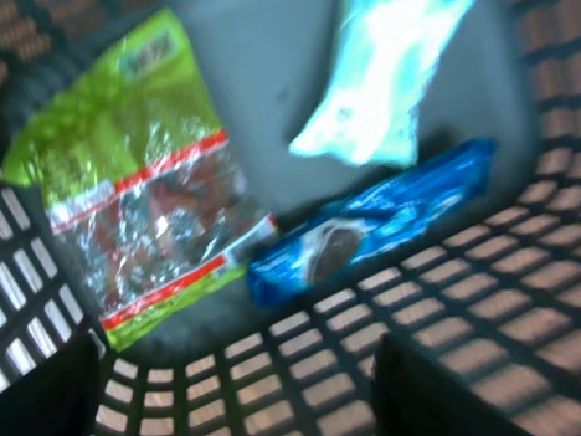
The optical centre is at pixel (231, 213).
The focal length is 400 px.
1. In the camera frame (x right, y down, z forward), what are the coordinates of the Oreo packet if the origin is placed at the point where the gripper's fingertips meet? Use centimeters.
(9.5, -2.8, 17.6)
